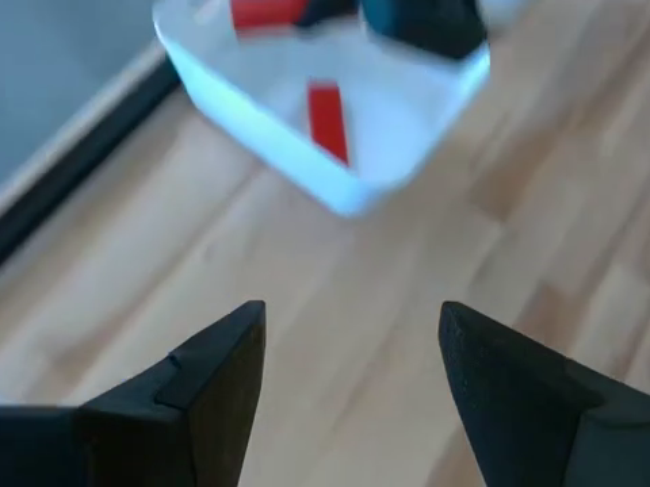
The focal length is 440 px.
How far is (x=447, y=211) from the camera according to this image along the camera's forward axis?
0.344 metres

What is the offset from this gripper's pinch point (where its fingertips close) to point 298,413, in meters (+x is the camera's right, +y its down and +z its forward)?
(-0.027, 0.094, 0.182)

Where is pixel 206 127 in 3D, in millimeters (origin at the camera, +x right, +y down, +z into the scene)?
(-94, -91, 346)

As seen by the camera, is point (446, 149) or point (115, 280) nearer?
point (115, 280)

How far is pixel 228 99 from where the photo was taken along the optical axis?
0.933 feet

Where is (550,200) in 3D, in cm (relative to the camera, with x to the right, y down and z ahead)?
(18.2, -3.4, 35.5)

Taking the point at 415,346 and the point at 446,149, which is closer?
the point at 415,346

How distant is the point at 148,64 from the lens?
346 mm

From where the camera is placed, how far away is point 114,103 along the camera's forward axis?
0.330 meters

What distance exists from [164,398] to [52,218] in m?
0.310

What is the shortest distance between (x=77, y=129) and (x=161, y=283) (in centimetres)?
13.2

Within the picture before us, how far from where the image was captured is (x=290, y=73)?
36.3 cm

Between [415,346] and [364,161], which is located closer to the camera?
[415,346]

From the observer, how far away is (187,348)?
7.7 cm

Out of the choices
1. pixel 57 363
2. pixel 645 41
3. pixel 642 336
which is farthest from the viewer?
pixel 645 41

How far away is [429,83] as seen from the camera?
37.4 centimetres

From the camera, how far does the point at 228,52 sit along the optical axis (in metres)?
0.361

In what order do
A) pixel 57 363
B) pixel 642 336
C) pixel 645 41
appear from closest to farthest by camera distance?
pixel 57 363 → pixel 642 336 → pixel 645 41

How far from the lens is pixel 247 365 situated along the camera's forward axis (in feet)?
0.280

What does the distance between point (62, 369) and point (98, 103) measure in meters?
0.198

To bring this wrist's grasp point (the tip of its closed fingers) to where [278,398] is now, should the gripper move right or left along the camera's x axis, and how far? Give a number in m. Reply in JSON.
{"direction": "left", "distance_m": 0.040}

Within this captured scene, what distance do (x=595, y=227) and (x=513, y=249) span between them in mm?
73

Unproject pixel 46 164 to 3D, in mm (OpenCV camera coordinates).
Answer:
(-200, -57, 310)

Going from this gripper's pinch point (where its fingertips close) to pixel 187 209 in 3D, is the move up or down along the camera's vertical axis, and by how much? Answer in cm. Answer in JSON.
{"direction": "up", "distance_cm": 4.6}

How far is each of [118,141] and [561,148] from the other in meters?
0.359

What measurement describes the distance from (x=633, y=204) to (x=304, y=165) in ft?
0.906

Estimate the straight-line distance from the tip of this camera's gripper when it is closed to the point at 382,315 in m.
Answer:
0.211
